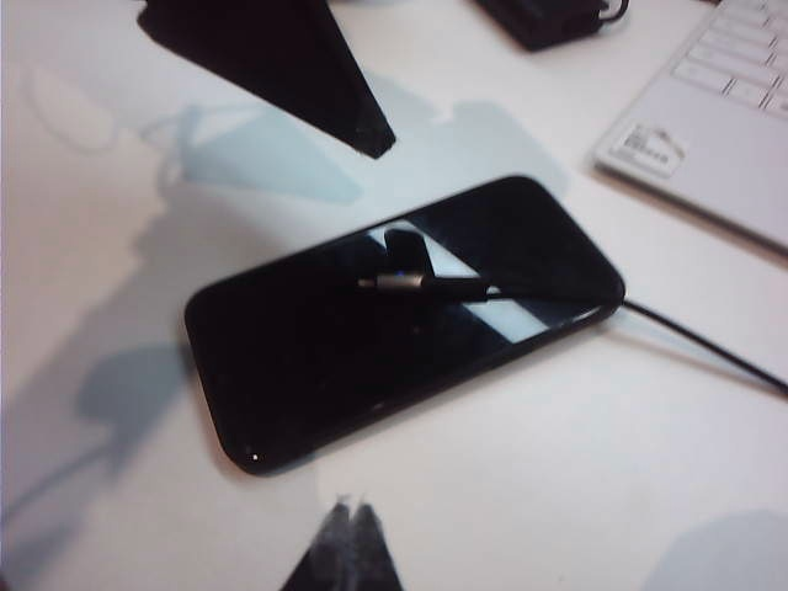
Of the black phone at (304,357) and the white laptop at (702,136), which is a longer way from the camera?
The farther one is the white laptop.
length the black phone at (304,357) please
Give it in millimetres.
close to 162 mm
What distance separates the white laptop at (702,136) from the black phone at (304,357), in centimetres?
Roughly 22.1 cm in a straight line.
